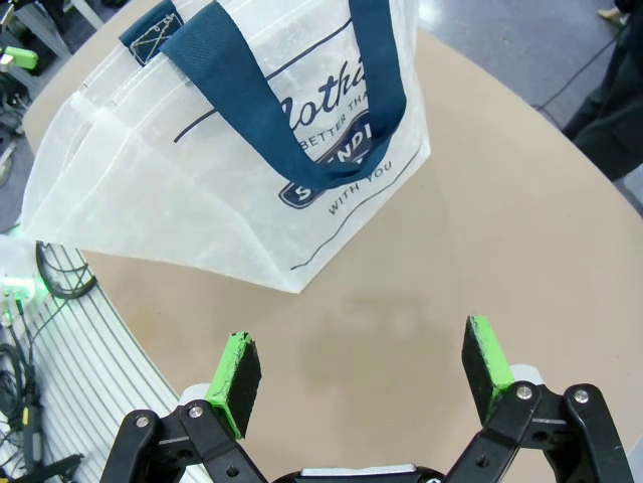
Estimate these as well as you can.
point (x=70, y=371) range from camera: 580 mm.
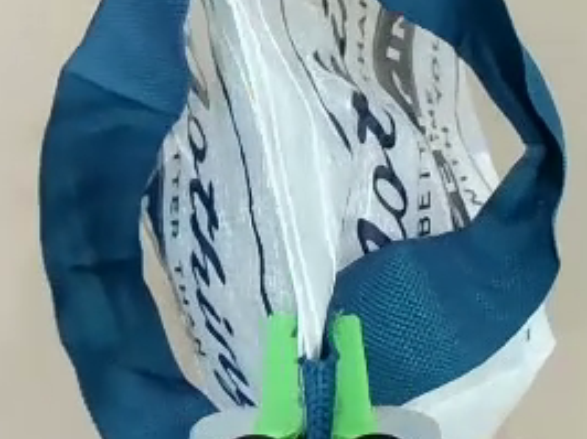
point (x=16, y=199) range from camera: 483 mm.
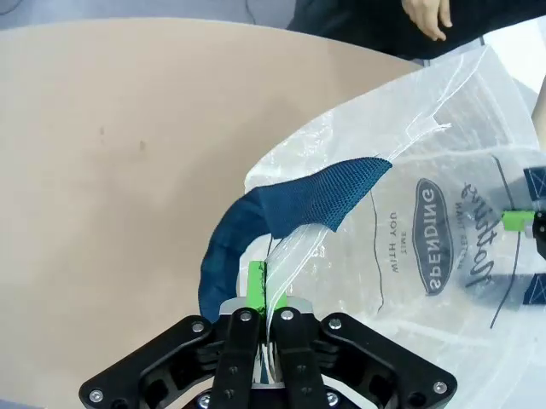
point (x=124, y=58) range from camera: 347 mm.
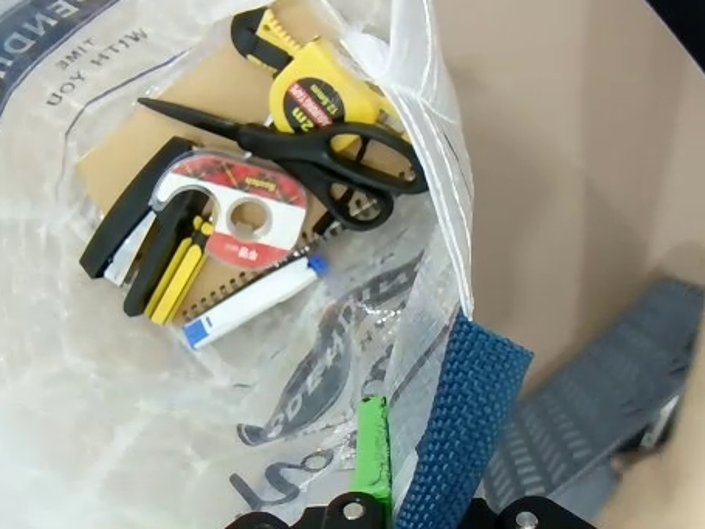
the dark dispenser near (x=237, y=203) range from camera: 313 mm.
